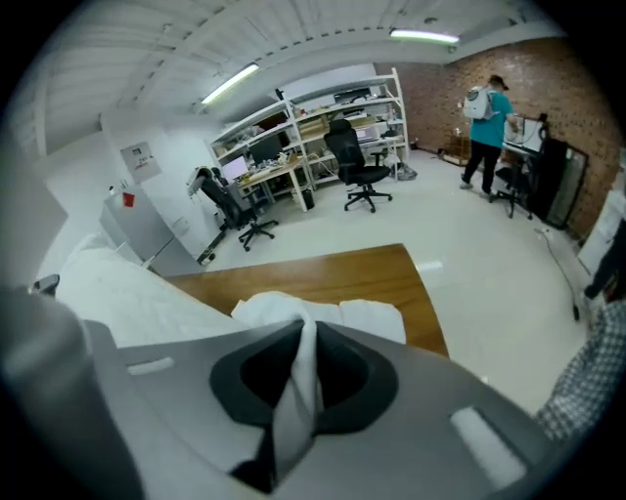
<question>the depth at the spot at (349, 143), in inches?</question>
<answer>~46.4 inches</answer>
